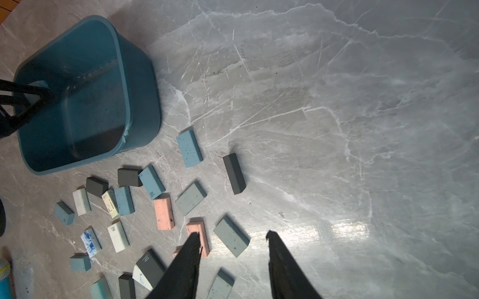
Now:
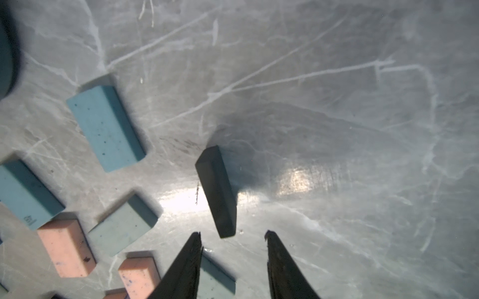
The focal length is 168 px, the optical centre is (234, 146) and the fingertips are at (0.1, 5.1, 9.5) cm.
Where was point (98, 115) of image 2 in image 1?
[186, 142]
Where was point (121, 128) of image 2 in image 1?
[194, 146]
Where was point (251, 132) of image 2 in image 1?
[250, 145]
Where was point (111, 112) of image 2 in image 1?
[191, 140]
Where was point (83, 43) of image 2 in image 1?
[183, 115]
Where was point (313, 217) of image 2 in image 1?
[289, 192]
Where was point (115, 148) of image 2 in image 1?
[191, 155]
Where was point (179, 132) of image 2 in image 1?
[218, 148]
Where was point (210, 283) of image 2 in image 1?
[233, 236]
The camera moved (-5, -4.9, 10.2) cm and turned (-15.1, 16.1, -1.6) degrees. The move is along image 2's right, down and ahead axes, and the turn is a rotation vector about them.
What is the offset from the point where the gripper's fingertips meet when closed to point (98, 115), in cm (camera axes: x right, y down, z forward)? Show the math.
Same point in image 1: (186, 142)
Lens distortion: small
Without the rotation = (186, 142) rotated by (15.1, -16.1, 1.6) degrees = (125, 90)
Disparity in x = 125 - 98 = 27 px
Pixels from centre = 125 - 234 = -109 px
Depth = (focal length × move right - pixels from centre × move ahead) / disparity = (168 × (-5) - (-109) × 10.2) / 27 = (-840 - (-1111.8)) / 27 = 271.8 / 27 = 10.1 cm
Right of the camera = (x - centre x) × depth / focal length = (98 - 234) × 10.1 / 168 = -8.2 cm
Down from the camera = (y - centre y) × depth / focal length = (115 - 146) × 10.1 / 168 = -1.9 cm
From the fingertips = (right, down, depth) - fingertips = (-8.2, -1.9, 10.1) - (0.1, 5.1, 9.5) = (-8.3, -7.0, 0.6) cm
Between the fingers? no
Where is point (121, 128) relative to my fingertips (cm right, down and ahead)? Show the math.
Same point in image 1: (194, 146)
Lens distortion: small
Without the rotation = (194, 146) rotated by (15.1, -16.1, 1.6) degrees = (137, 95)
Disparity in y = 95 - 128 = -33 px
Pixels from centre = 95 - 146 = -51 px
Depth = (focal length × move down - pixels from centre × move ahead) / disparity = (168 × (-4.9) - (-51) × 10.2) / (-33) = (-823.2 - (-520.2)) / (-33) = -303 / (-33) = 9.2 cm
Right of the camera = (x - centre x) × depth / focal length = (121 - 234) × 9.2 / 168 = -6.2 cm
Down from the camera = (y - centre y) × depth / focal length = (128 - 146) × 9.2 / 168 = -1.0 cm
From the fingertips = (right, down, depth) - fingertips = (-6.2, -1.0, 9.2) - (0.1, 5.1, 9.5) = (-6.3, -6.1, -0.3) cm
Between the fingers? no
